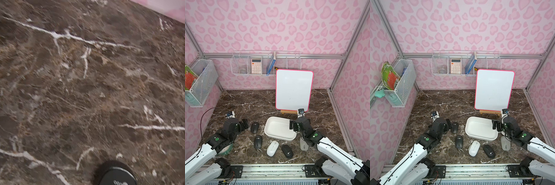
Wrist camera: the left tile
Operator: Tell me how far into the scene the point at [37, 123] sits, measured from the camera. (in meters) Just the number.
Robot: 0.267
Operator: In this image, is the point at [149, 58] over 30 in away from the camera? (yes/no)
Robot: no
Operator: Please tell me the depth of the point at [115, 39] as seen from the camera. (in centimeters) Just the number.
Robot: 40.2
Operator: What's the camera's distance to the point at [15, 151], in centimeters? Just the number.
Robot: 24.0
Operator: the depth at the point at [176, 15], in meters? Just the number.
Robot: 0.525
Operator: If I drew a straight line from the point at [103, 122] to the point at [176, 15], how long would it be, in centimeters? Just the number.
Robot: 39.2
